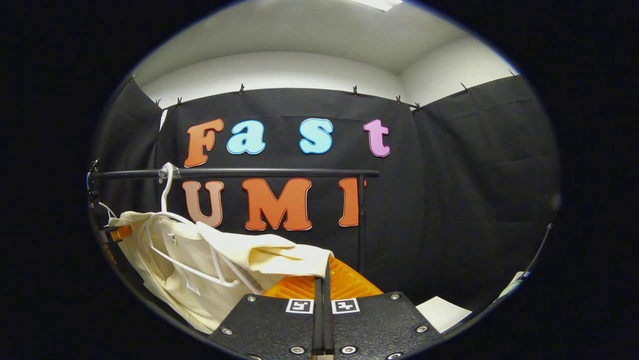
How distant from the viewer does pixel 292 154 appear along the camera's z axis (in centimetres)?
89.5

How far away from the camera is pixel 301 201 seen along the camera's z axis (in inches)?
34.45

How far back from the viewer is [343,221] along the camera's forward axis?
2.988 feet

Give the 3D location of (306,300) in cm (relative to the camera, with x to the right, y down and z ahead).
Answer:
(-0.8, 7.6, 6.7)

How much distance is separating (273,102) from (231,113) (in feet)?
0.978

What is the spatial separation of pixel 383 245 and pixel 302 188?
690mm

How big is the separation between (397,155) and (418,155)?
8.61 inches

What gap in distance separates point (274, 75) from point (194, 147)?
2.872 feet

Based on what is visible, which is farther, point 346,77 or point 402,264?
point 346,77

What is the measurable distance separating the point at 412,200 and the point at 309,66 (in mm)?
1535

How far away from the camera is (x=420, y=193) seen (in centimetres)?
100.5

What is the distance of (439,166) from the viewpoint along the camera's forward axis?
95.8cm

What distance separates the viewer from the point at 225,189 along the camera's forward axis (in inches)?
31.45

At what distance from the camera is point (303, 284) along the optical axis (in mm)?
91

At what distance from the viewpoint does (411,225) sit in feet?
3.211

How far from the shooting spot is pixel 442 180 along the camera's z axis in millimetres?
933

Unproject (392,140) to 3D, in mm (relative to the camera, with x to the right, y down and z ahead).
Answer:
(511, -349, 1009)

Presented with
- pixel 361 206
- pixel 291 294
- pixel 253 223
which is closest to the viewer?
pixel 291 294

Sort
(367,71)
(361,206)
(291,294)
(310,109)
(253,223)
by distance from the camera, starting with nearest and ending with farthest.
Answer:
(291,294) → (361,206) → (253,223) → (310,109) → (367,71)

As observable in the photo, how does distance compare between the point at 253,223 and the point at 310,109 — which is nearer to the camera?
the point at 253,223

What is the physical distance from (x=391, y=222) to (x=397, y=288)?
0.729 metres

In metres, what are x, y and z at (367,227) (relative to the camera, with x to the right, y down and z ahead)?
(0.291, 0.311, 0.933)

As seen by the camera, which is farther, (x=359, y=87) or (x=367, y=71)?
(x=367, y=71)
